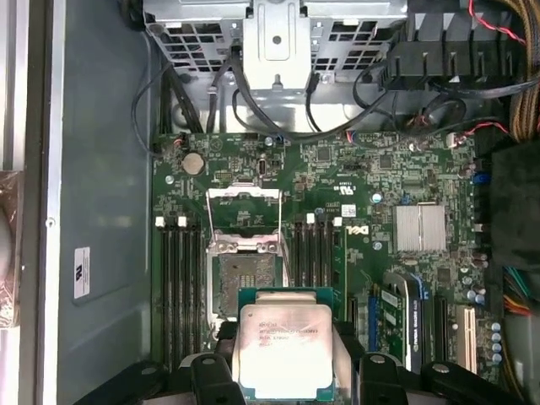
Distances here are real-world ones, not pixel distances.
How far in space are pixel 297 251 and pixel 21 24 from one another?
0.374m

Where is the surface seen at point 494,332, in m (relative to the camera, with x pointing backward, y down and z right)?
(-0.302, 0.115, 0.207)

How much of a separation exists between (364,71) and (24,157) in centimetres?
27.2

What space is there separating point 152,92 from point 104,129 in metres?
0.102

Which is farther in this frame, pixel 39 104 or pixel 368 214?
pixel 368 214

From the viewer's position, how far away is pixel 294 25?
0.783ft

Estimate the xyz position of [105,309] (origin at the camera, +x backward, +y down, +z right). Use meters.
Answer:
(-0.233, 0.072, -0.114)

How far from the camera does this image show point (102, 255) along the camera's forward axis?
23.1 centimetres

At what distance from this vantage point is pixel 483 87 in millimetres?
249

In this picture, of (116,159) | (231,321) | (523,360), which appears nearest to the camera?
(231,321)

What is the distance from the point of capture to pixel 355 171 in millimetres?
314

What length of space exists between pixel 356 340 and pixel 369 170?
0.686ft

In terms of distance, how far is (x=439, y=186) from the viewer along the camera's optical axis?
31.2 centimetres

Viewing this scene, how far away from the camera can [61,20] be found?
0.172 meters

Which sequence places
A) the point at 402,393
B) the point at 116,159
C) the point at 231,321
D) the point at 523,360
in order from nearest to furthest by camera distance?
the point at 402,393 → the point at 231,321 → the point at 116,159 → the point at 523,360

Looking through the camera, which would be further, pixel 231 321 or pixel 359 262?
pixel 359 262

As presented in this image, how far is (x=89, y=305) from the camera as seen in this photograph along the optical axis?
21.5 cm

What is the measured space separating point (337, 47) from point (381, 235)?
0.562 ft

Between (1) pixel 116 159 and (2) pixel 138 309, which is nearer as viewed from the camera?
(1) pixel 116 159

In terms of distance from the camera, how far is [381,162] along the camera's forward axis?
31.4cm

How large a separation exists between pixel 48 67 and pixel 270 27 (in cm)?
14.5

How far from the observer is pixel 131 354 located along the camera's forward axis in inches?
11.06

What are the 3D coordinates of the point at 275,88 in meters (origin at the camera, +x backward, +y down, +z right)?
(-0.238, -0.084, 0.005)
